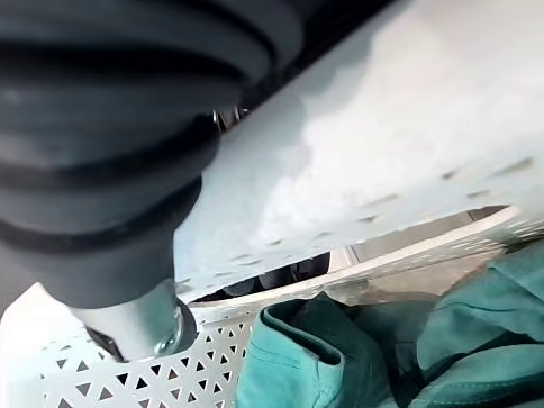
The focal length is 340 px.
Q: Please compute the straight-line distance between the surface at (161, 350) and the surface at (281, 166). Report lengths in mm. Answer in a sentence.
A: The distance separating the surface at (161, 350) and the surface at (281, 166) is roughly 61 millimetres.
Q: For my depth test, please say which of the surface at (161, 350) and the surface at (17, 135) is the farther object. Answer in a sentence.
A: Of the surface at (161, 350) and the surface at (17, 135), the more remote from the camera is the surface at (161, 350).
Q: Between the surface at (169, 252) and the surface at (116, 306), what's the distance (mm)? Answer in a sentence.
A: distance from the surface at (169, 252) to the surface at (116, 306) is roughly 16 millimetres
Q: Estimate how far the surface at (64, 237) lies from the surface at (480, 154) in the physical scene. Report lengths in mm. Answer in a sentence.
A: The distance from the surface at (480, 154) to the surface at (64, 237) is 65 millimetres.
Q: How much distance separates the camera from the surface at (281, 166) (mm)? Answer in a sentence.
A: The distance between the camera and the surface at (281, 166) comes out to 62 millimetres.
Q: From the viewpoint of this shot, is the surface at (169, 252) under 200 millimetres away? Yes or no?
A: Yes
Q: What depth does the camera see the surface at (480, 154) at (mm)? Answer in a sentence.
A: Seen from the camera, the surface at (480, 154) lies at a depth of 49 millimetres.
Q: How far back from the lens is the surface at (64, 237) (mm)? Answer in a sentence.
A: Measured from the camera, the surface at (64, 237) is 54 millimetres away.
